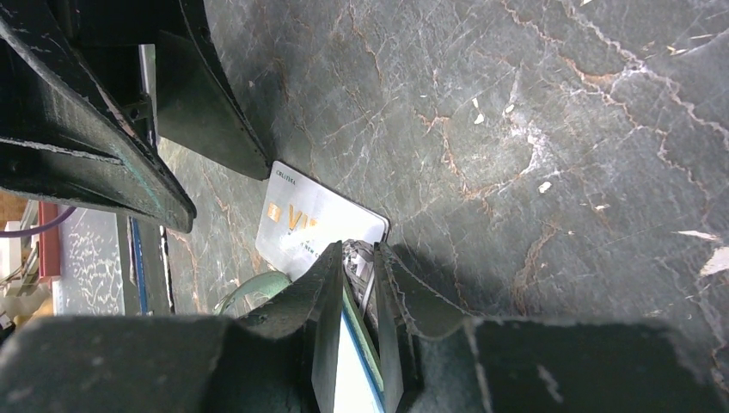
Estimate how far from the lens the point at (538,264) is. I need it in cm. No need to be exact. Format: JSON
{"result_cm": 11}

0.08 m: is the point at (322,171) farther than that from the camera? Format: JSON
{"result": true}

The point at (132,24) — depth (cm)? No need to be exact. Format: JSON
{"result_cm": 18}

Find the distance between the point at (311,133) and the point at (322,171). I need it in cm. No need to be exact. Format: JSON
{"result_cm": 2}

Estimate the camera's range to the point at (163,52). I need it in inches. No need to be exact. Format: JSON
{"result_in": 8}

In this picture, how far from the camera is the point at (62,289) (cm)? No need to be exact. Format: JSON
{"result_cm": 62}

